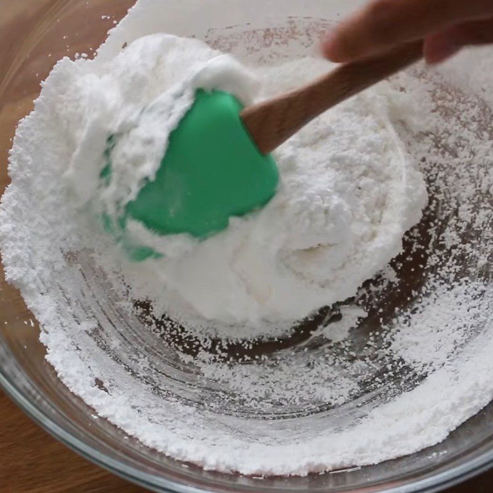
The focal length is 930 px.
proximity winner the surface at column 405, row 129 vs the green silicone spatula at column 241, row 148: green silicone spatula at column 241, row 148
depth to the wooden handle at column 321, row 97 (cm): 39.7
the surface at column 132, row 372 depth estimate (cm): 43.4
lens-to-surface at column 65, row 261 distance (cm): 44.3
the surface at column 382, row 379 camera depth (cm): 45.1
